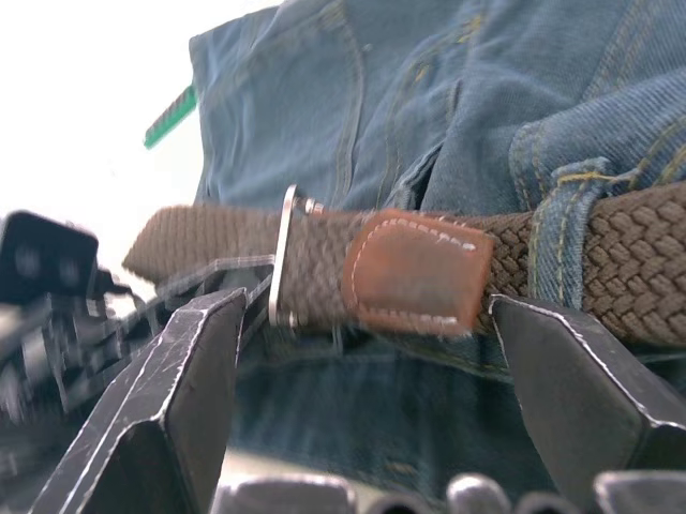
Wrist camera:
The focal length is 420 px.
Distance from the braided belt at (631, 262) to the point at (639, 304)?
1.0 centimeters
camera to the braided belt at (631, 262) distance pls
The depth is 9.3 centimeters.
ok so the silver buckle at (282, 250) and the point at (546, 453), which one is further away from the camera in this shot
The silver buckle at (282, 250), by depth.
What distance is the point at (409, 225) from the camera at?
About 11.1 centimeters.
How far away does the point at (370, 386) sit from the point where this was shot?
It's roughly 14.7 centimeters from the lens.
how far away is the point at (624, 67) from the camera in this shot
It's about 13.4 centimeters away.
